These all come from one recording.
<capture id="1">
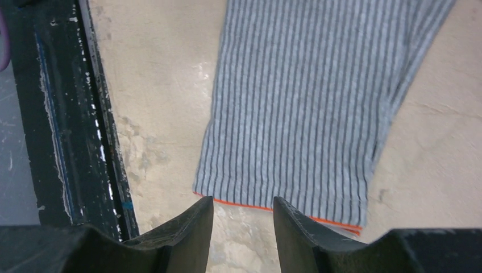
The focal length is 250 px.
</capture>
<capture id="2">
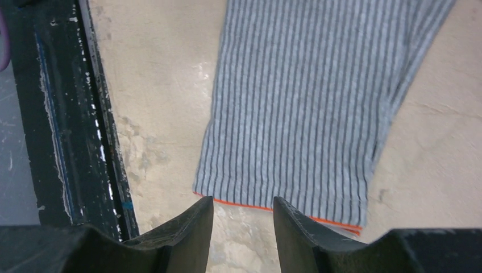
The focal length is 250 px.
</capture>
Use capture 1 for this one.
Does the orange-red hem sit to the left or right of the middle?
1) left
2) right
2
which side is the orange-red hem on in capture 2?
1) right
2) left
1
